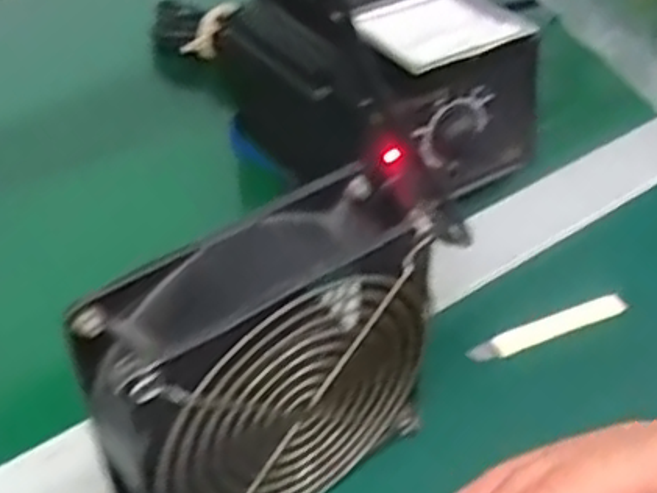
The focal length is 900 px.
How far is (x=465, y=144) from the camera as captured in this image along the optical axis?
473 mm

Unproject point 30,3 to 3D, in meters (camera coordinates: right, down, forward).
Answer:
(-0.209, -0.171, 0.636)

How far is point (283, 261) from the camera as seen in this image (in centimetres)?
30.3

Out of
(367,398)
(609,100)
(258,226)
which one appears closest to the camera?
(258,226)

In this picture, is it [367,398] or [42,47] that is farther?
[42,47]

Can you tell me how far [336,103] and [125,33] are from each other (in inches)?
10.25

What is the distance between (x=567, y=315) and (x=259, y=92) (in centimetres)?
21.0

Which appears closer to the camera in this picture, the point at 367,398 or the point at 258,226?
the point at 258,226

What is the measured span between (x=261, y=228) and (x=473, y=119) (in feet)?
0.66

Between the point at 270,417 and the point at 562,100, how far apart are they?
1.406 feet

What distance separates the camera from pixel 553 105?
66.0 cm

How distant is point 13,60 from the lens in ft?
2.09

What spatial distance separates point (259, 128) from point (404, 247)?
24.3cm

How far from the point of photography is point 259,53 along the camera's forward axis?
49.0 cm

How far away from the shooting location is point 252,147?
1.745 feet

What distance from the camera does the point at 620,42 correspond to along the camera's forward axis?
0.52 meters

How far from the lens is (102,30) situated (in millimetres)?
642

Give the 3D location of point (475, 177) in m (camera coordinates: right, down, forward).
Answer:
(0.080, -0.038, 0.486)

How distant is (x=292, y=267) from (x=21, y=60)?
41.3 centimetres

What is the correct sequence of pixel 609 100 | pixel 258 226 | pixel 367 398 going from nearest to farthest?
pixel 258 226, pixel 367 398, pixel 609 100

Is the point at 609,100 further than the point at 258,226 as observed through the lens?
Yes

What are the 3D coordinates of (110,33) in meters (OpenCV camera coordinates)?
(-0.155, -0.151, 0.641)

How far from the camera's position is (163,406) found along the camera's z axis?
0.27 m
